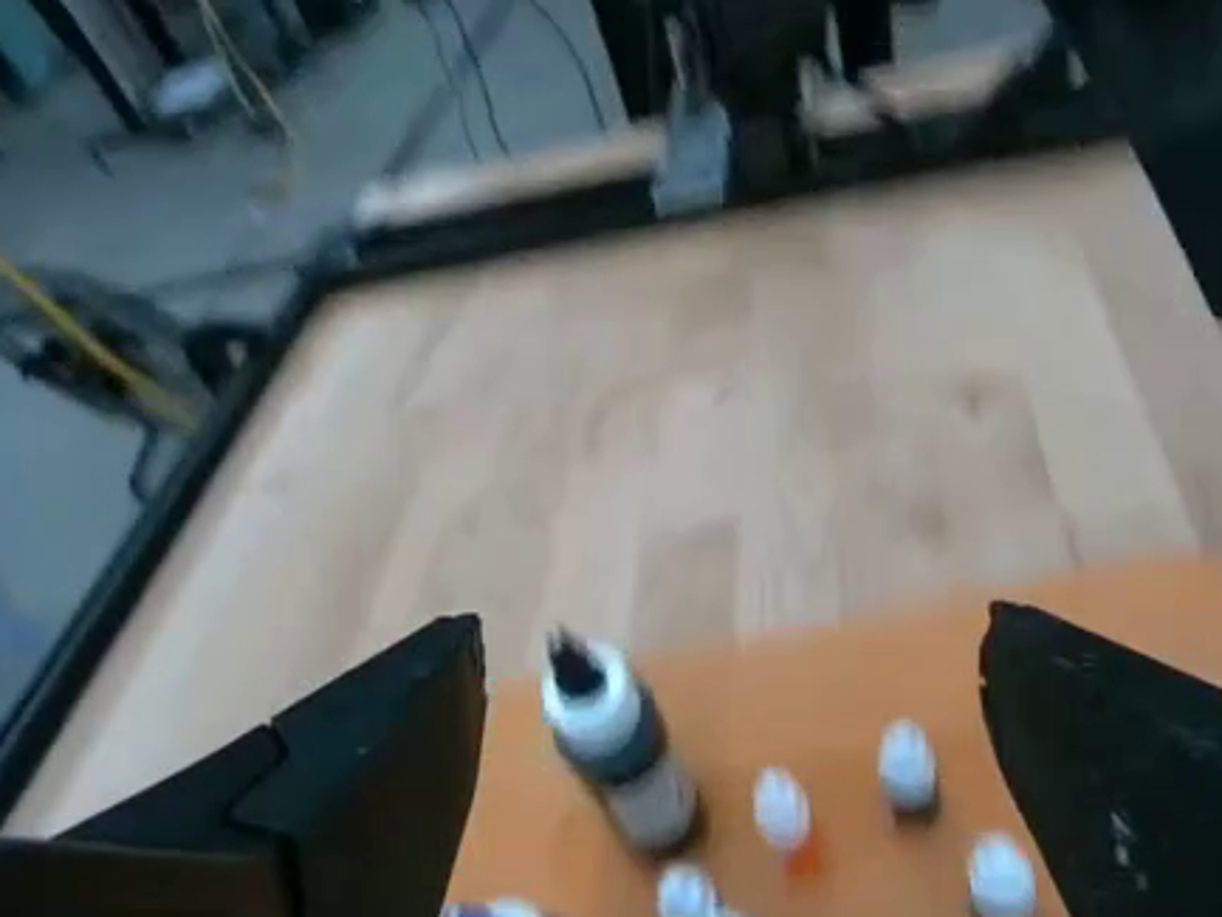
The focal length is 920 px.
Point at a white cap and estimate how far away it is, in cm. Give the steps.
Position in the image: (780, 799)
Opposite edges: (781, 768), (781, 847)
Size in pixels = 847 − 768 = 79 px
Real size ≈ 2.6 cm
Depth = focal length × real size ÷ size in pixels = 920 × 2.6 ÷ 79 = 30.3 cm
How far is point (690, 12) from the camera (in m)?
0.56
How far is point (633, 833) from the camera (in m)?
0.32
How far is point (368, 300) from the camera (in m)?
0.70
